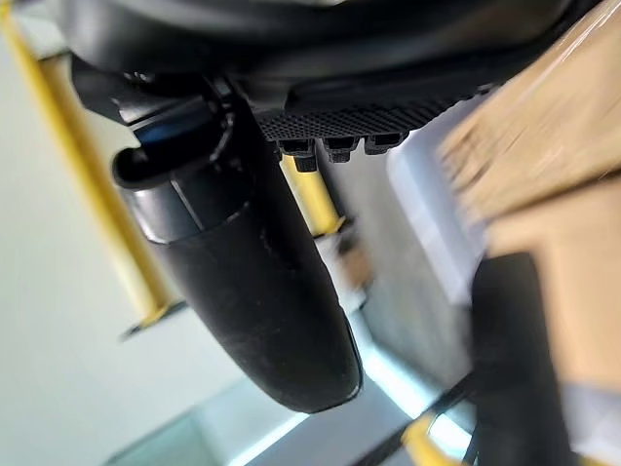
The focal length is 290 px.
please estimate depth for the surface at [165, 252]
0.057 m from the camera.
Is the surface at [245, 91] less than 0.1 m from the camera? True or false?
true
